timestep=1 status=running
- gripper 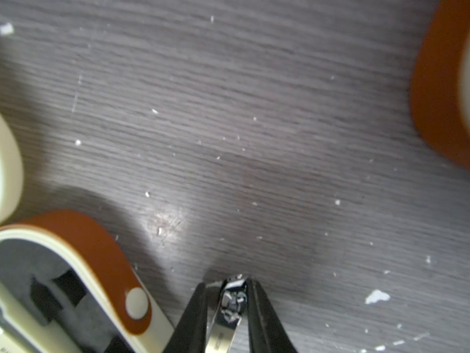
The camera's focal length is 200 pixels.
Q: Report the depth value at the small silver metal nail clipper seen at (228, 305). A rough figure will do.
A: 9 centimetres
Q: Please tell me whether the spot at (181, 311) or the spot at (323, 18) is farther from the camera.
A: the spot at (181, 311)
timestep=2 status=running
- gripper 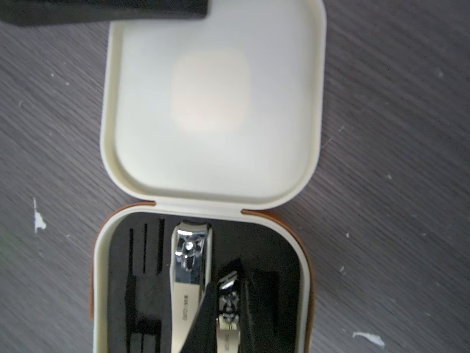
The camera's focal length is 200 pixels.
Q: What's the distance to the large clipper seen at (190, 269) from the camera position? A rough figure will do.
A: 10 centimetres
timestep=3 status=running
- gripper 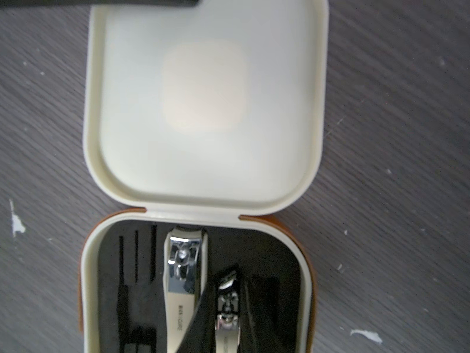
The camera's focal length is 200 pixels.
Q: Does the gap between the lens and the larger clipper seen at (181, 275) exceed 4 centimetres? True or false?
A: true
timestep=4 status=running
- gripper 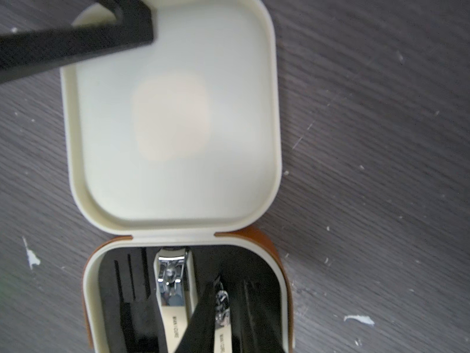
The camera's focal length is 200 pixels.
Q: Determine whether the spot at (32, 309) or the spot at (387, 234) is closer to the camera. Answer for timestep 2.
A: the spot at (387, 234)
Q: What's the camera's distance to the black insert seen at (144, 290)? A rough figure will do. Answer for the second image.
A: 11 centimetres
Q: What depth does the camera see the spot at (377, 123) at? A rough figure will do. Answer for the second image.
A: 9 centimetres
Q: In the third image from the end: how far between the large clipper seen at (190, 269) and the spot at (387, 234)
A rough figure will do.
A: 10 centimetres
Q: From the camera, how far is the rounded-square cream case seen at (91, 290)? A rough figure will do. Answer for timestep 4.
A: 10 centimetres
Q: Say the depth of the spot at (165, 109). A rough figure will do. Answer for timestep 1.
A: 8 centimetres
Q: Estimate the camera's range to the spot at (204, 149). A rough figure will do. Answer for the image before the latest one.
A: 10 centimetres
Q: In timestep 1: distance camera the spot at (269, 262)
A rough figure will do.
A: 9 centimetres
